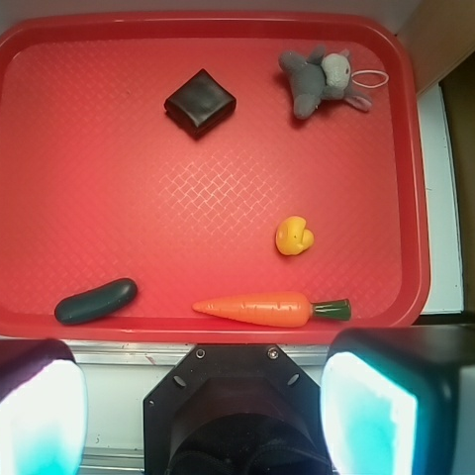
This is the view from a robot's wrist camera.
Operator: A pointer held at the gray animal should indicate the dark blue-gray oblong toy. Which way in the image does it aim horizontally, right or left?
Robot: left
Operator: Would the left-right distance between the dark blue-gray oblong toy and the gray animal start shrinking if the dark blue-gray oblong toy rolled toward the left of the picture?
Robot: no
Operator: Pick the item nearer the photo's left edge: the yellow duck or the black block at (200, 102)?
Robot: the black block
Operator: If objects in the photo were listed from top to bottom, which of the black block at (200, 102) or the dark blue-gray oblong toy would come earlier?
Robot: the black block
